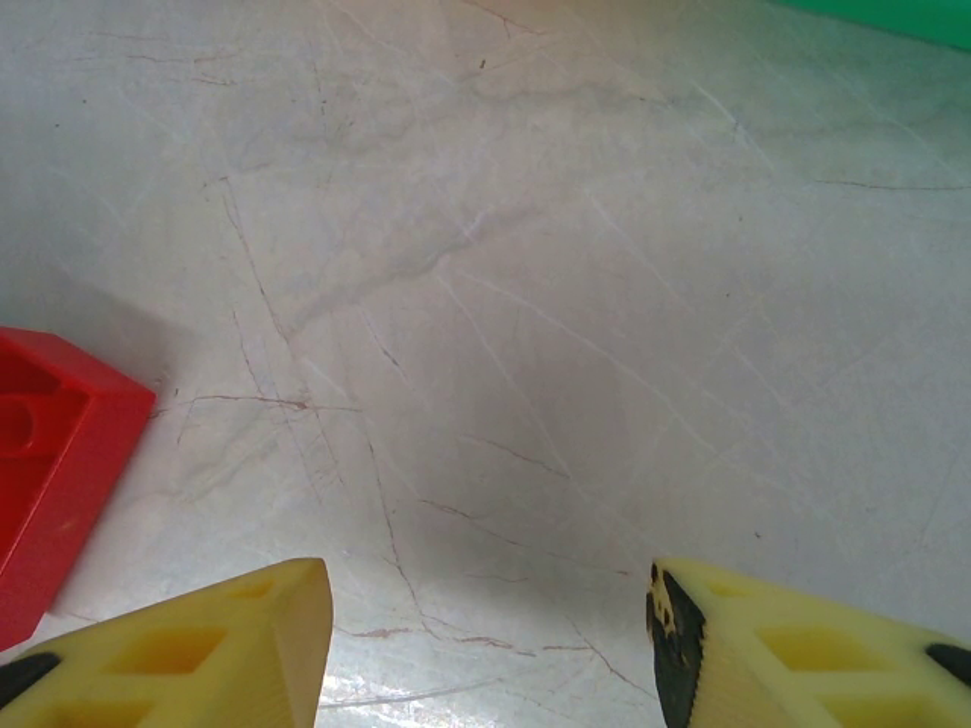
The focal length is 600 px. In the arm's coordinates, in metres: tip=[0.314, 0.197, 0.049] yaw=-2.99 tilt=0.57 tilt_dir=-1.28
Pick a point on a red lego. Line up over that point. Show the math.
Red lego: pixel (72, 413)
Going straight down, the gripper lands at: (502, 545)
Error right in the image ≈ -0.089 m
Error up in the image ≈ 0.029 m
Image right, in the arm's axes = (cos(yaw), sin(yaw)) = (cos(-2.99), sin(-2.99)) = (-0.989, -0.151)
Image up, in the arm's axes = (-sin(yaw), cos(yaw)) = (0.151, -0.989)
Move = error right × image right + error up × image up = -0.089 × (-0.989, -0.151) + 0.029 × (0.151, -0.989) = (0.092, -0.015) m
Goal = tip + move = (0.314, 0.197) + (0.092, -0.015) = (0.406, 0.182) m
Distance to move = √(0.092² + (-0.015)²) = 0.093 m
Lined up already (within 0.02 m)? 0.093 ≥ 0.02, so no
